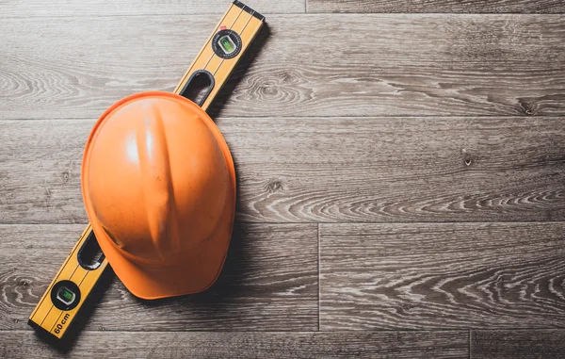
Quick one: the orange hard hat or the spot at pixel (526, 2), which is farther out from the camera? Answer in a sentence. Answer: The spot at pixel (526, 2) sits farther back.
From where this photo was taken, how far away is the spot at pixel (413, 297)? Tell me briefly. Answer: 1.24 m or so.
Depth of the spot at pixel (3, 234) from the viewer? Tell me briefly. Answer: 1.24 m, roughly.
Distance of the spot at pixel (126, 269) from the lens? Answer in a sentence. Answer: It's about 1.19 m away.
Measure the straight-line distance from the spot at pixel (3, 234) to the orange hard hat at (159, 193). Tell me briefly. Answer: Around 0.37 m.
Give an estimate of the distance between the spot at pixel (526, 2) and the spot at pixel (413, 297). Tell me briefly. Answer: Approximately 0.54 m.
